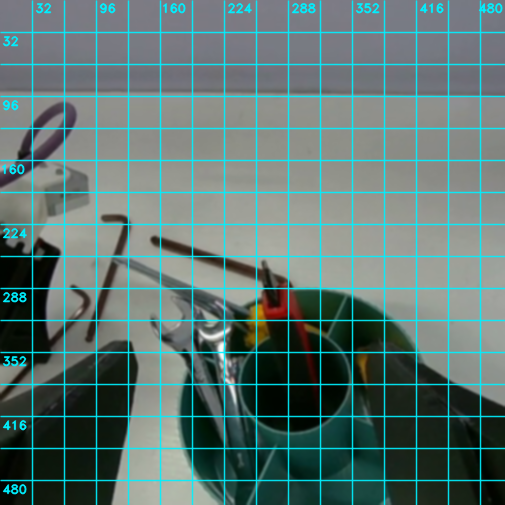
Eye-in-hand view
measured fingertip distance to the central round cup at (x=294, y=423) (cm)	16
